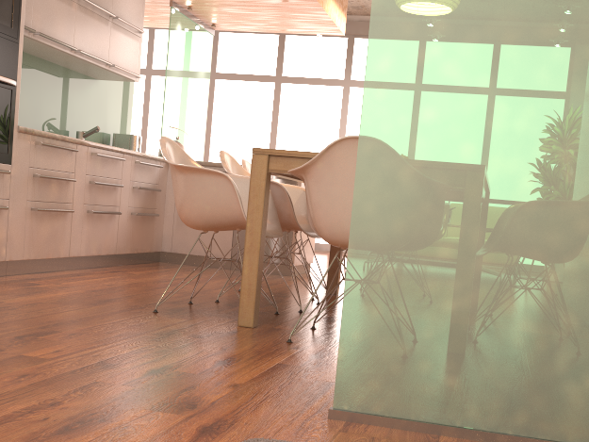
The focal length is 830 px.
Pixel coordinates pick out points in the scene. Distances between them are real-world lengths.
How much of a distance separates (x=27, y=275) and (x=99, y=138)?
2.59m

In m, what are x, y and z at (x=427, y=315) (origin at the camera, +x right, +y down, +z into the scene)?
(0.34, 0.24, 2.14)

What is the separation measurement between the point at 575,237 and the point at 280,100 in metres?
10.5

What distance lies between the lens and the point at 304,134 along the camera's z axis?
1222 centimetres

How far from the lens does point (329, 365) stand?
9.82ft

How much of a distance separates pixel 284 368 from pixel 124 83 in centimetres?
557

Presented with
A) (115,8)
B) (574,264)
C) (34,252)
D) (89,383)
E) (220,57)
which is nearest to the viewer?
(574,264)

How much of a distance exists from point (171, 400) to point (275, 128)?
33.6 feet

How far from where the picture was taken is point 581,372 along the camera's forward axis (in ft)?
6.72

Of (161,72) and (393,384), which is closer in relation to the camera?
(393,384)

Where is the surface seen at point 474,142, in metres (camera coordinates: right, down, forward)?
(0.46, -0.20, 2.12)

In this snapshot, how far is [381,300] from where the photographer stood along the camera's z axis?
2171 mm

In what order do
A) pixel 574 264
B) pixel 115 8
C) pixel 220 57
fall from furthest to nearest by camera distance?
pixel 220 57 → pixel 115 8 → pixel 574 264

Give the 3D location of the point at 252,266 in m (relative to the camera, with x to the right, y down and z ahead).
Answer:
(-0.19, 0.21, 3.76)

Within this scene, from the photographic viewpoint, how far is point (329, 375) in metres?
2.80

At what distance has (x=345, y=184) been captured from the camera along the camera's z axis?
335cm

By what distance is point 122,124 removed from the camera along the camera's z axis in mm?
7921

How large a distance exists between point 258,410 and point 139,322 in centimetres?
151

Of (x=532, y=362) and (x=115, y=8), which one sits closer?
(x=532, y=362)

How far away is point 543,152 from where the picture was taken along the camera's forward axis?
208 centimetres

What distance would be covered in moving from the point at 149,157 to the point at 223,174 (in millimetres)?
3120

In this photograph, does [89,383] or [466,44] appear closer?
[466,44]

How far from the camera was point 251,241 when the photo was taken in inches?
148
